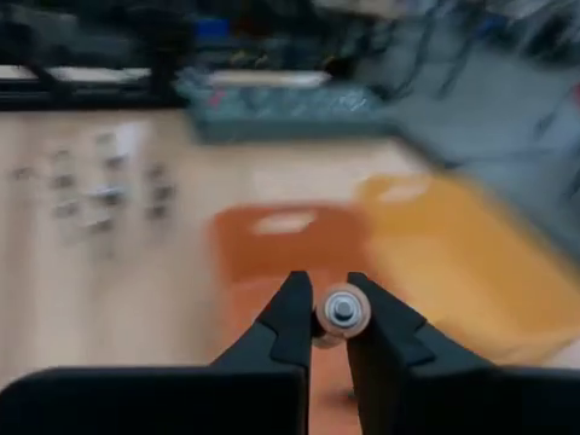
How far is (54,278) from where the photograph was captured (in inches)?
12.75

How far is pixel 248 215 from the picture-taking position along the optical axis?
0.324 m

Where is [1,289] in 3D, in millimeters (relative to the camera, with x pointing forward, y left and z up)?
(307, 227, -57)

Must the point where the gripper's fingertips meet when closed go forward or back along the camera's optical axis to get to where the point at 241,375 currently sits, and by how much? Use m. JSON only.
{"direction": "back", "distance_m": 0.074}

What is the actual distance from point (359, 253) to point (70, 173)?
1.107 ft

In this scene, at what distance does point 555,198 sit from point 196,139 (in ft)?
8.839

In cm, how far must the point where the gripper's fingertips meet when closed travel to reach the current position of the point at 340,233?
24.4

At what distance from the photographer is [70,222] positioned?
0.380m

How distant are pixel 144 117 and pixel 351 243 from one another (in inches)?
15.86

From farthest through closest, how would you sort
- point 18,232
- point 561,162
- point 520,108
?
point 520,108
point 561,162
point 18,232

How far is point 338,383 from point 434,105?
3.656 m

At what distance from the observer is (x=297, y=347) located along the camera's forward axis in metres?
0.066

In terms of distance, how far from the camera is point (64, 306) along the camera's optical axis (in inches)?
11.98

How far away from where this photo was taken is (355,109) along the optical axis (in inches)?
25.95

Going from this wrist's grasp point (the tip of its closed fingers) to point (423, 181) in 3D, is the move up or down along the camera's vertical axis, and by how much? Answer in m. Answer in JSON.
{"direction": "up", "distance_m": 0.057}

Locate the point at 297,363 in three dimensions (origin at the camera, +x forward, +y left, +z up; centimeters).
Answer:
(6.1, -0.1, -2.3)

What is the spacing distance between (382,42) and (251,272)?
4.383 metres

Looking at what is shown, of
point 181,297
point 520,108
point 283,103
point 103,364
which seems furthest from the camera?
point 520,108

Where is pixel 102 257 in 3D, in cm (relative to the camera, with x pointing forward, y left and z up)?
(35.1, 16.9, -3.6)

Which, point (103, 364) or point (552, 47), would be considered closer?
point (103, 364)

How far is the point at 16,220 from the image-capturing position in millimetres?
370

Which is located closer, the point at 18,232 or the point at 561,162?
the point at 18,232

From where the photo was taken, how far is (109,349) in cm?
28.1

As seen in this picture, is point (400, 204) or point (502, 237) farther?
point (400, 204)

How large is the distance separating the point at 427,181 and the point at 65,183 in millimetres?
393

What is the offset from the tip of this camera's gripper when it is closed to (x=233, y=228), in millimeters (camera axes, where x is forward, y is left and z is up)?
(212, 57, 10)

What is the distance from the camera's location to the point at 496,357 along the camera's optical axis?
0.258 m
